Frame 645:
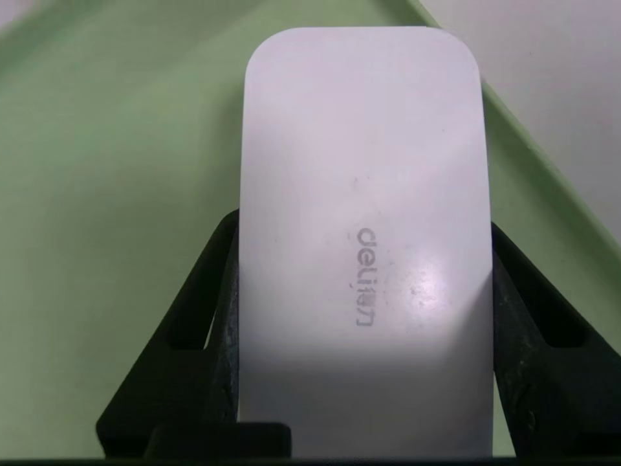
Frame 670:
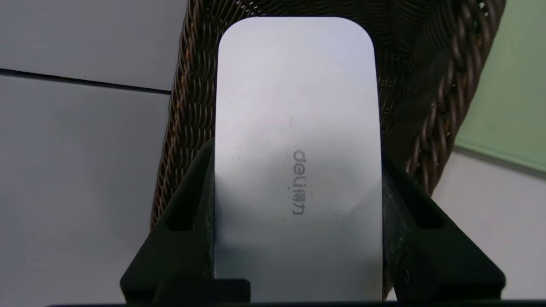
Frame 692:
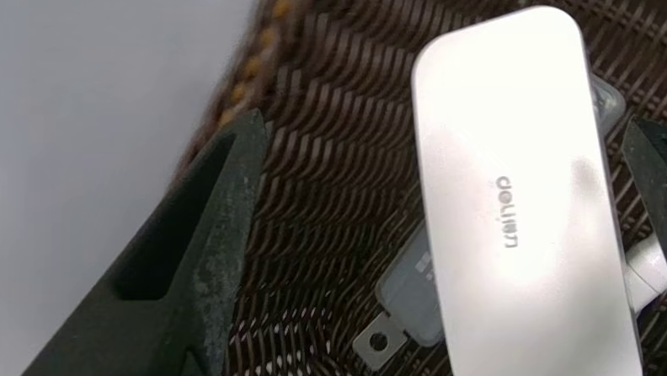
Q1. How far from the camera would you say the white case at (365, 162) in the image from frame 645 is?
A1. The depth is 104 millimetres.

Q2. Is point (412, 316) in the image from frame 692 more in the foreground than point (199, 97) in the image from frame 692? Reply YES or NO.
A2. NO.

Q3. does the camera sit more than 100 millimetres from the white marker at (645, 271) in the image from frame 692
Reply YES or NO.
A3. YES.

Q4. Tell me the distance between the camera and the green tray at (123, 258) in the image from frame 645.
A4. It's roughly 156 millimetres from the lens.

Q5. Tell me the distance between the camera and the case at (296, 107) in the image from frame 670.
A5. About 103 millimetres.

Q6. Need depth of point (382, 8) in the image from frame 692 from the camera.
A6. The depth is 192 millimetres.

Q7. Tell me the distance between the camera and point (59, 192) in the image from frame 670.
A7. That's 202 millimetres.

